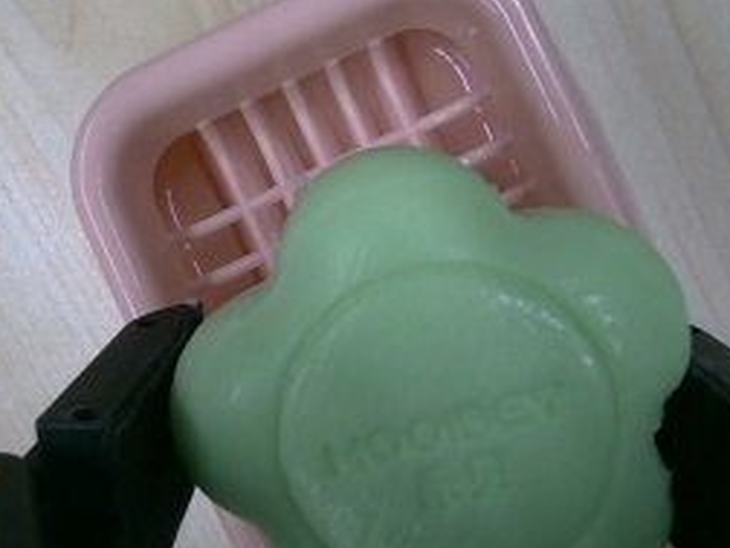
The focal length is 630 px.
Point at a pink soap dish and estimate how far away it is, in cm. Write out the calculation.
Position in the image: (398, 56)
Edges: (74, 177), (562, 75)
Apparent size = sqrt((562 - 74)^2 + (177 - 75)^2) = 499 px
True size: about 8.3 cm
Distance from the camera = focal length * true size / apparent size = 630 * 8.3 / 499 = 10.5 cm
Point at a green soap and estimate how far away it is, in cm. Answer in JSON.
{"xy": [424, 389], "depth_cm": 6.8}
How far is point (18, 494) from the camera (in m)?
0.06
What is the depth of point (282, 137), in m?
0.12
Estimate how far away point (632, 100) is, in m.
0.13
